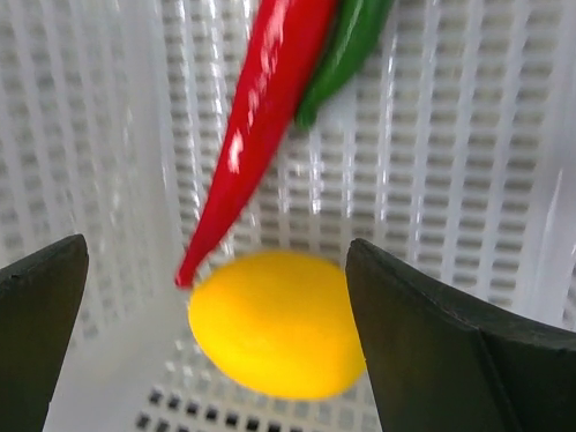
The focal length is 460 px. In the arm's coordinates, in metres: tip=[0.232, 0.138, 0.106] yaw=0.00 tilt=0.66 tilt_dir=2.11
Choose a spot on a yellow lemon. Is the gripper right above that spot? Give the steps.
Yellow lemon: at (270, 315)
Where the gripper would land: (287, 175)
Gap right in the image ≈ 0.010 m (measured in the arm's xy plane; from this camera angle, the point appears left of the landing spot)
Gap up in the image ≈ -0.044 m
Image right, in the arm's axes = (cos(yaw), sin(yaw)) = (cos(0.00), sin(0.00)) = (1.000, 0.000)
Image up, in the arm's axes = (-sin(yaw), cos(yaw)) = (0.000, 1.000)
Move = gap right × image right + gap up × image up = 0.010 × (1.000, 0.000) + (-0.044) × (0.000, 1.000) = (0.010, -0.044) m
Target = tip + move = (0.232, 0.138) + (0.010, -0.044) = (0.242, 0.094) m
Distance to move = √(0.010² + (-0.044)²) = 0.045 m
Lined up (within 0.02 m)? 0.045 ≥ 0.02, so no
